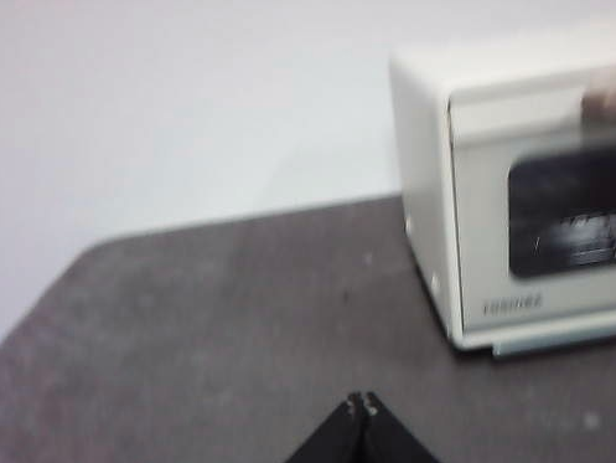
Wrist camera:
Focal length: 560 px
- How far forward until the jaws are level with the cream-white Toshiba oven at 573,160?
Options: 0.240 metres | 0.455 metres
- 0.240 metres
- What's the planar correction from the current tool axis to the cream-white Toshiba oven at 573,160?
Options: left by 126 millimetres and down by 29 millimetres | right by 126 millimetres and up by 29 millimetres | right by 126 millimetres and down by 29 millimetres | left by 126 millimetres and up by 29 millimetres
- right by 126 millimetres and up by 29 millimetres
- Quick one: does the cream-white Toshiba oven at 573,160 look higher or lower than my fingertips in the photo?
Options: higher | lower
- higher
